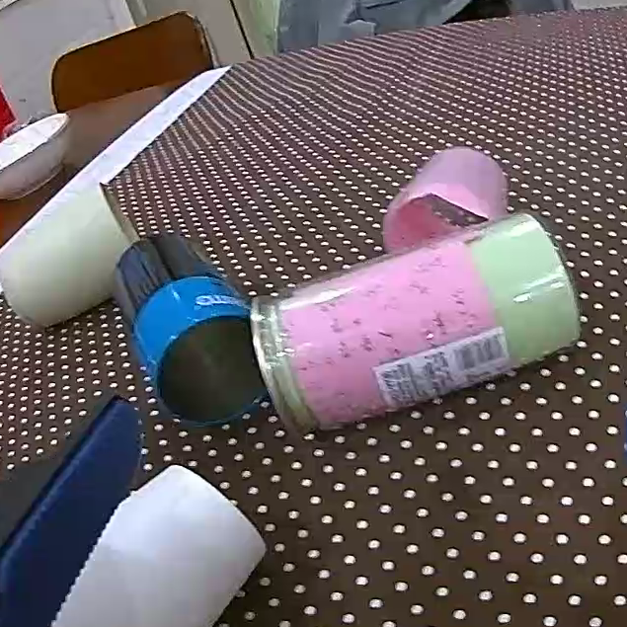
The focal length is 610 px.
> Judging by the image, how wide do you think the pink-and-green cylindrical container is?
~2.4 in
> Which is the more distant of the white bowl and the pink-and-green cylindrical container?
the white bowl
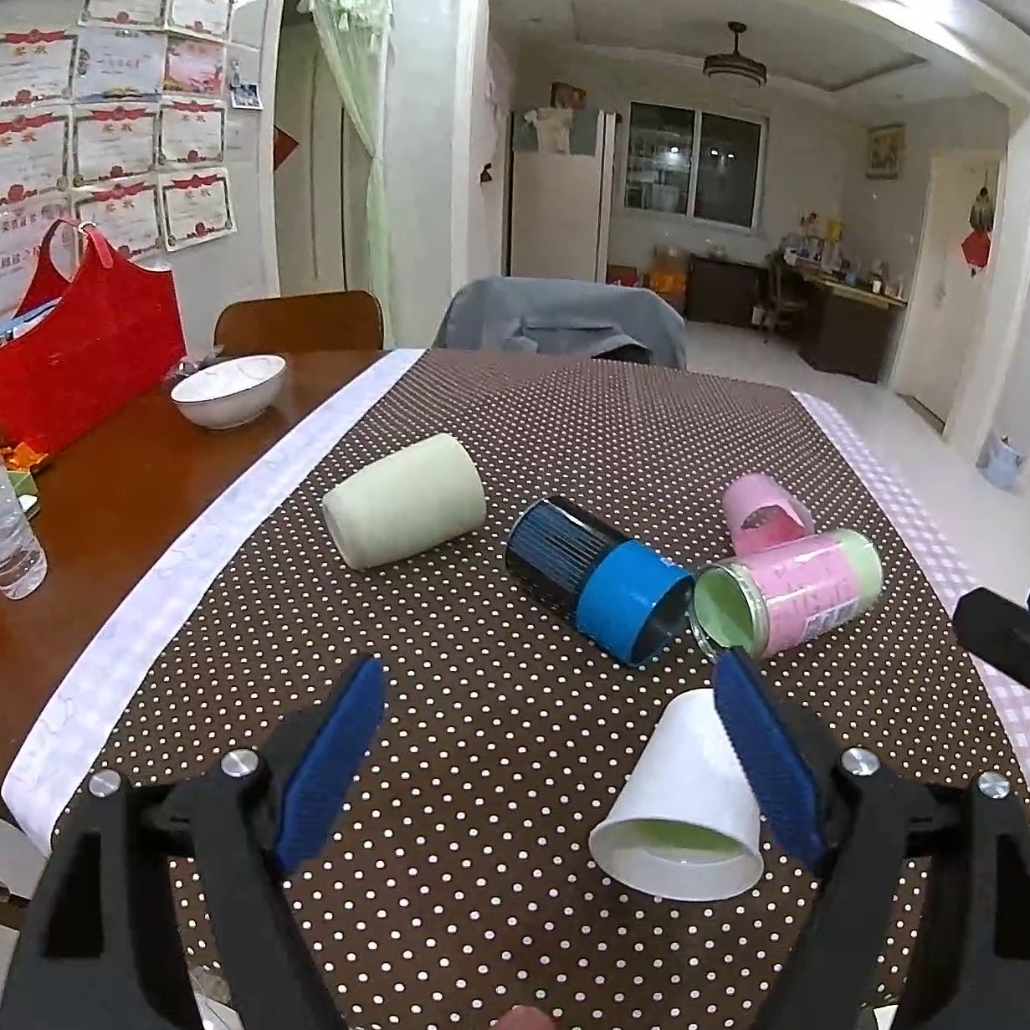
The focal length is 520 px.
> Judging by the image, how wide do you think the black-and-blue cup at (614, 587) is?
~2.4 in
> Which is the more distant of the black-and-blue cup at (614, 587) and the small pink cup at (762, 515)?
the small pink cup
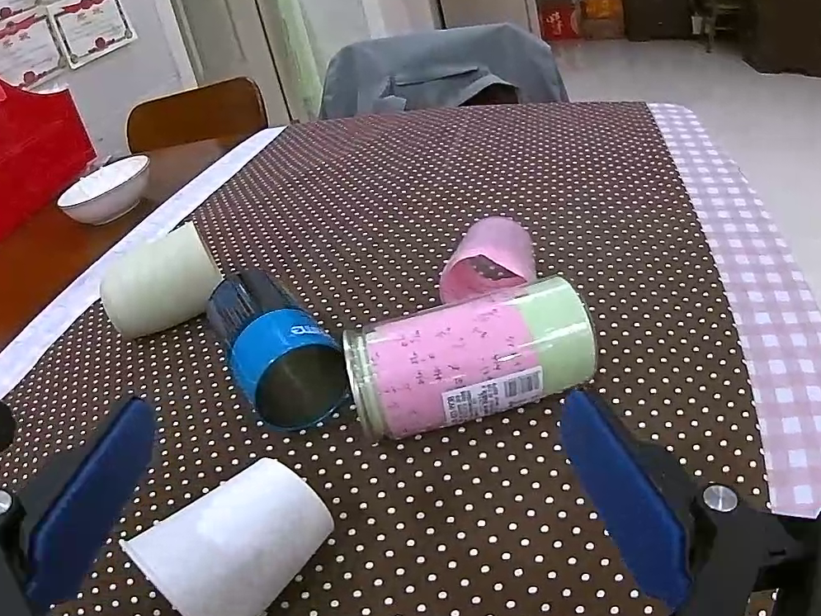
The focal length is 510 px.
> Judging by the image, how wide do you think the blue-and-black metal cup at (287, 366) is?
~2.4 in
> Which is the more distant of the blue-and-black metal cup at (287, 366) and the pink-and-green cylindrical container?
the blue-and-black metal cup
